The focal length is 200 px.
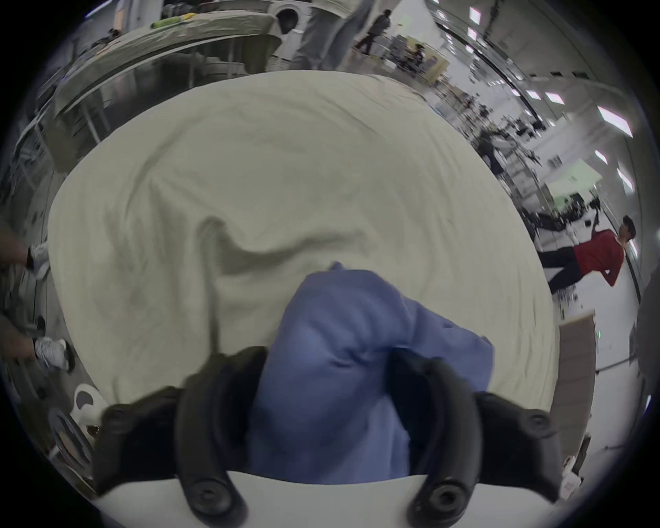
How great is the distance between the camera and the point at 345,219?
16.4 centimetres

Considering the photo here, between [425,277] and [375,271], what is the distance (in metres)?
0.063

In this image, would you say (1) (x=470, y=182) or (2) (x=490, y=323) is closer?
(2) (x=490, y=323)

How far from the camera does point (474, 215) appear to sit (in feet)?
0.995

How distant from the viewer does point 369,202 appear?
18.5 centimetres

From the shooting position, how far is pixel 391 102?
14.46 inches

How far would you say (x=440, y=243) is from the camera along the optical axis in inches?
8.45

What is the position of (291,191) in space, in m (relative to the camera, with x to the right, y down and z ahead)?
(-0.032, -0.061, 0.153)

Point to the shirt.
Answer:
(343, 374)

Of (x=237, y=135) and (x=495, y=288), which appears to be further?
(x=495, y=288)

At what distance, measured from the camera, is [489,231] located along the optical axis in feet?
1.051

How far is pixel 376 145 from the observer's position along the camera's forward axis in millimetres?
237

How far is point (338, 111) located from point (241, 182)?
0.702 feet

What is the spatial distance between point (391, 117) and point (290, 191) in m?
0.332

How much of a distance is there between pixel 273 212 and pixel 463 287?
23.3 centimetres

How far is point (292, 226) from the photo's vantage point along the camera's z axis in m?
0.142

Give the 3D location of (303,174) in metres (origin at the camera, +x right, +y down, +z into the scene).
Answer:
(-0.025, -0.083, 0.165)

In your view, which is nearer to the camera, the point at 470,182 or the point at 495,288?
the point at 495,288
